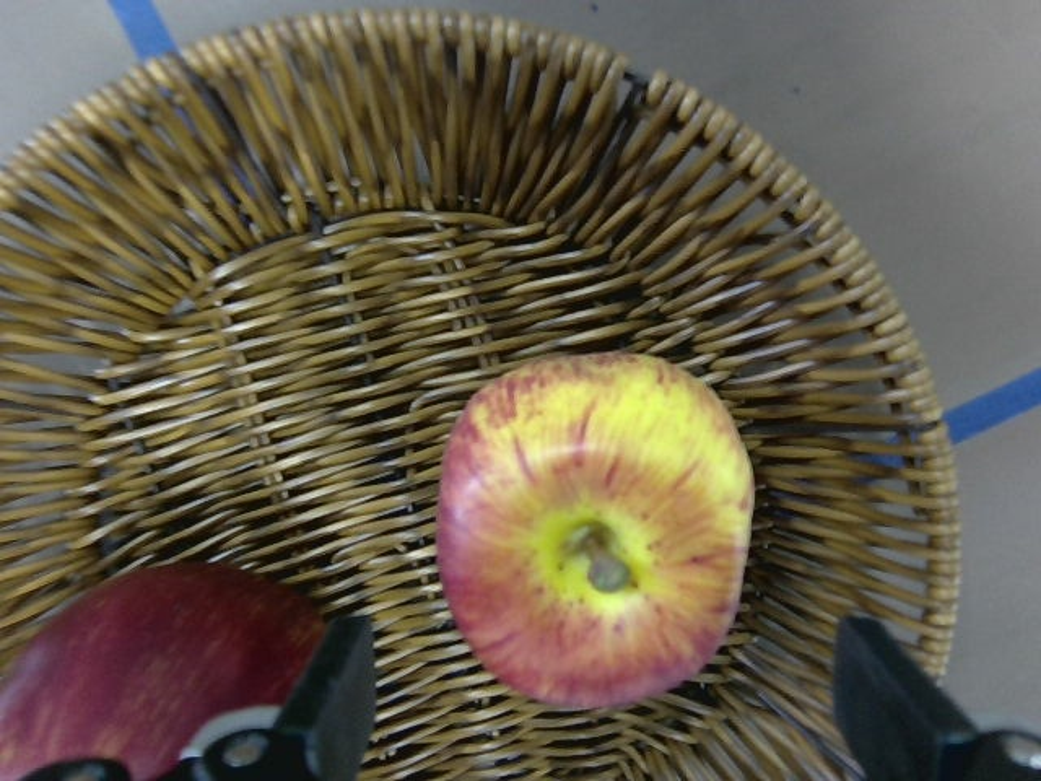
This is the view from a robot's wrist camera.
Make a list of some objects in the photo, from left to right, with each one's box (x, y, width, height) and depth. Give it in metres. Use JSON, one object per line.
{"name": "brown wicker basket", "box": [0, 11, 960, 770], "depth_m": 0.205}
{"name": "dark red apple", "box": [0, 563, 324, 218], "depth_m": 0.165}
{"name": "red and yellow apple", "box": [436, 353, 319, 355], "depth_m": 0.158}

